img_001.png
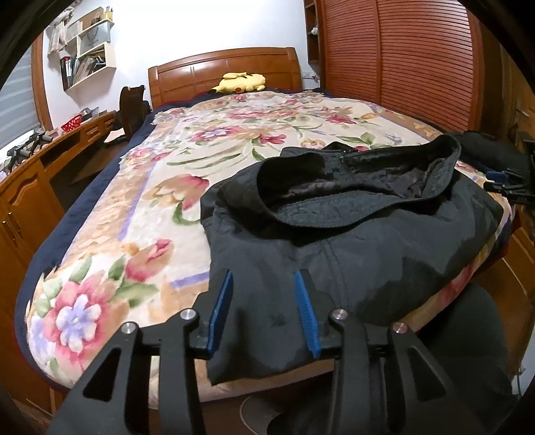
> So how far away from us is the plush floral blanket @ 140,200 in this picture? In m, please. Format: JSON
{"answer_m": 0.393}
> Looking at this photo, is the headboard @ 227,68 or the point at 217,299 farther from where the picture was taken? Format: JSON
{"answer": "headboard @ 227,68"}
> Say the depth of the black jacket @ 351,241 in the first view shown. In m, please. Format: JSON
{"answer_m": 0.164}
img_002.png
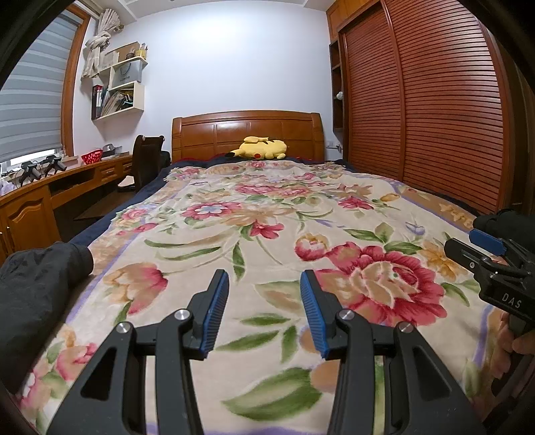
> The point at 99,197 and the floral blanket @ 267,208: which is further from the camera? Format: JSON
{"answer": "point at 99,197"}
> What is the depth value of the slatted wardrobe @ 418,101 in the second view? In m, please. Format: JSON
{"answer_m": 0.732}
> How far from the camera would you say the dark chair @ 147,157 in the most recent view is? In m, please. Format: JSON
{"answer_m": 1.183}
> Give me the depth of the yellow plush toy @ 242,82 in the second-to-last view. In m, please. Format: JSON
{"answer_m": 1.444}
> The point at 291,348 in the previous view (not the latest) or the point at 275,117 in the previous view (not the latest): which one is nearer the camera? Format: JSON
{"answer": "point at 291,348 in the previous view (not the latest)"}
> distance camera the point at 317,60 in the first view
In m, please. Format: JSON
{"answer_m": 1.595}
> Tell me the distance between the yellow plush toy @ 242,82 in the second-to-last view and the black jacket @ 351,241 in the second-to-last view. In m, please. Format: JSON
{"answer_m": 1.778}
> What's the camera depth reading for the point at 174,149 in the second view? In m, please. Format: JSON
{"answer_m": 1.714}
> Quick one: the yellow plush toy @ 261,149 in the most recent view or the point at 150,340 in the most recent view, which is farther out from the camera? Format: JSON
{"answer": "yellow plush toy @ 261,149 in the most recent view"}
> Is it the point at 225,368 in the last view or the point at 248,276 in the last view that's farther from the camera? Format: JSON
{"answer": "point at 248,276 in the last view"}
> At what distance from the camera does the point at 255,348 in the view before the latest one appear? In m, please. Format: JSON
{"answer_m": 0.119}
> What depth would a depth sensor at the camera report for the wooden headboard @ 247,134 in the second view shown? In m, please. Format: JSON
{"answer_m": 1.784}
